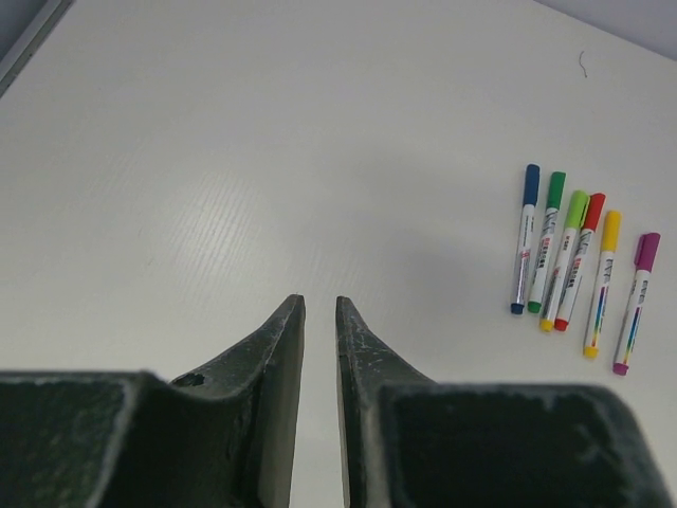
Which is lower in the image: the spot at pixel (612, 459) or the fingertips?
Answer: The spot at pixel (612, 459).
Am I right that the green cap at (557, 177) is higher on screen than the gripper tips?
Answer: Yes.
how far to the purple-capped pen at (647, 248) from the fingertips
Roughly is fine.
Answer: 15in.
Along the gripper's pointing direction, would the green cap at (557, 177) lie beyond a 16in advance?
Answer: No.
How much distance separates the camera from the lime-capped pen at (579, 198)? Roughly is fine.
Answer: 15in.
